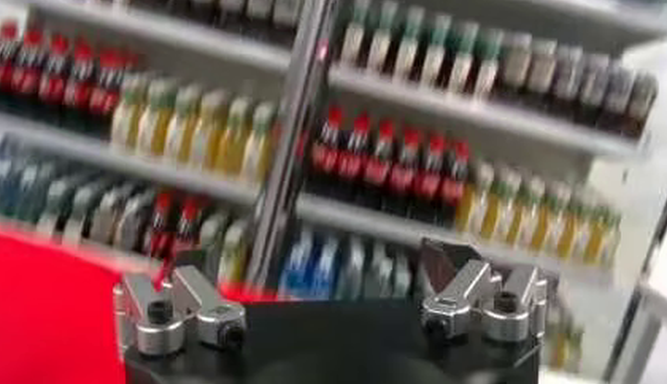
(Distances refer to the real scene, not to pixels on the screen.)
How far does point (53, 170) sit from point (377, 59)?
0.757 metres

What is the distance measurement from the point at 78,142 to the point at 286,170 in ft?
1.467

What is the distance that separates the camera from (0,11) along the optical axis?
2.027 meters

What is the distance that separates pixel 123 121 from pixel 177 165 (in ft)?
0.480

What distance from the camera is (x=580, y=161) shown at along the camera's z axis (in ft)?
4.685

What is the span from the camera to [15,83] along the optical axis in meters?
1.101

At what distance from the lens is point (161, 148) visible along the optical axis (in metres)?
1.086

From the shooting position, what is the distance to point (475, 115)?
46.36 inches

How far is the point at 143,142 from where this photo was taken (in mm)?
1084

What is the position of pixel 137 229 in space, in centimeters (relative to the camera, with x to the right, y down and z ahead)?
(-40.6, 7.6, 109.2)

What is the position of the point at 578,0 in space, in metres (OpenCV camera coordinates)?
(0.553, -0.431, 1.165)

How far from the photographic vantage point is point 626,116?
1.244 metres

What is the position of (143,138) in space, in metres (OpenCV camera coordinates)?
(-0.392, -0.110, 1.083)

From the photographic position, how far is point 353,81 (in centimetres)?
115.9

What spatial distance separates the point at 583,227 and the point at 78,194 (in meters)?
1.104

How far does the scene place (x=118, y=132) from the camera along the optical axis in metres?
1.088
